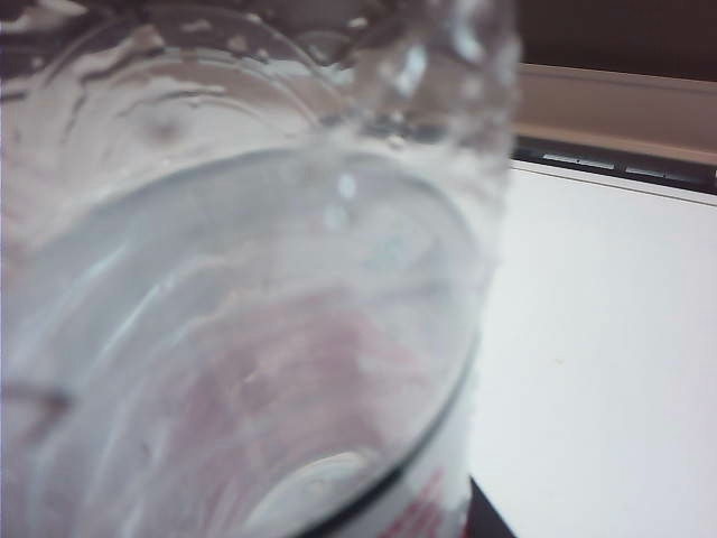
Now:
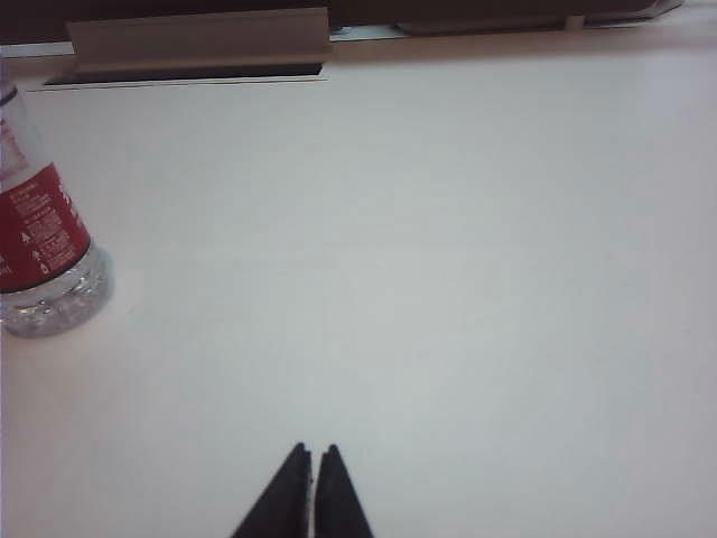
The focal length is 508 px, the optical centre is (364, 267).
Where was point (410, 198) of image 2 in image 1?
out of view
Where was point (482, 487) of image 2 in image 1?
out of view
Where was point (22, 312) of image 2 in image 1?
out of view
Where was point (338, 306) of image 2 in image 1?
out of view
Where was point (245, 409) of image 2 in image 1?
out of view
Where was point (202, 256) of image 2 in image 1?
out of view
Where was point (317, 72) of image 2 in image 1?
out of view
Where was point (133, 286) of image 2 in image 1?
out of view
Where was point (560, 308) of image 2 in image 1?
out of view
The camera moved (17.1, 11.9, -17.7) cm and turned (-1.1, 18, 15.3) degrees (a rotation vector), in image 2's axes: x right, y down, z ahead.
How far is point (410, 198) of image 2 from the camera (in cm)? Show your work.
Same point in image 1: out of view, so can't triangulate
Depth ≈ 38.0 cm
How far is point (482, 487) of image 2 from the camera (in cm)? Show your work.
Same point in image 1: out of view, so can't triangulate
Depth ≈ 20.5 cm
